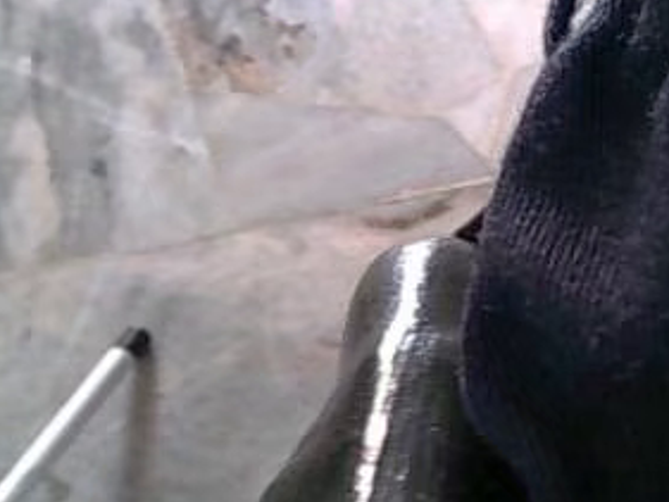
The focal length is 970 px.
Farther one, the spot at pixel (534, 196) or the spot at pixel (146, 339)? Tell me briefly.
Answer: Looks like the spot at pixel (146, 339).
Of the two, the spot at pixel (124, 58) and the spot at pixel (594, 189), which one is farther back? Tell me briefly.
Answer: Looks like the spot at pixel (124, 58).
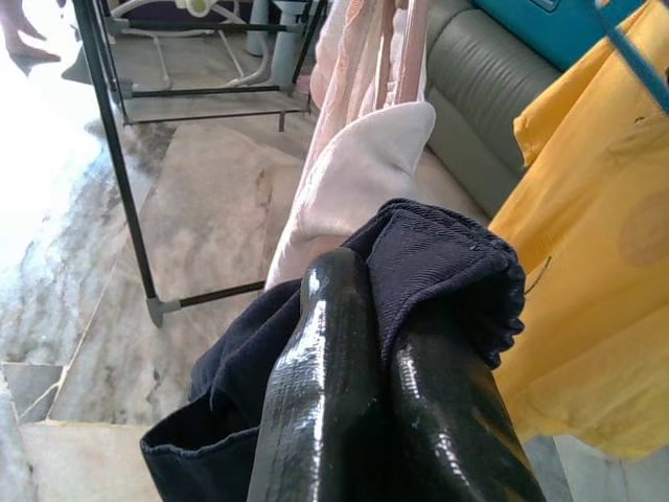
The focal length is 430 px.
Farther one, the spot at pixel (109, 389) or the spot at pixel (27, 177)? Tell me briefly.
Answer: Looks like the spot at pixel (27, 177).
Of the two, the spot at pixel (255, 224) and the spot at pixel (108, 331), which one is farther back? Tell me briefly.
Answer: Looks like the spot at pixel (255, 224).
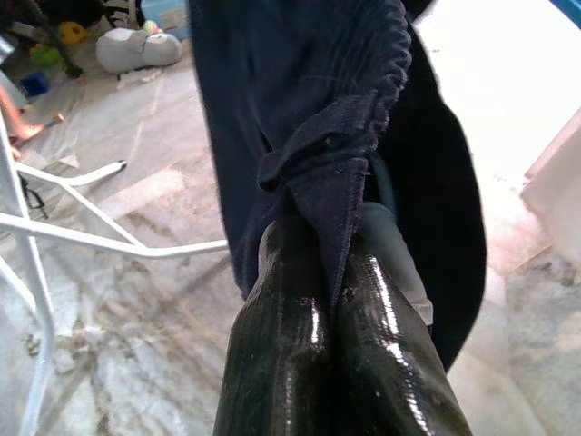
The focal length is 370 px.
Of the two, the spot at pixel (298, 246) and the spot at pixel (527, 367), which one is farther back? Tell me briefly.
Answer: Looks like the spot at pixel (527, 367).
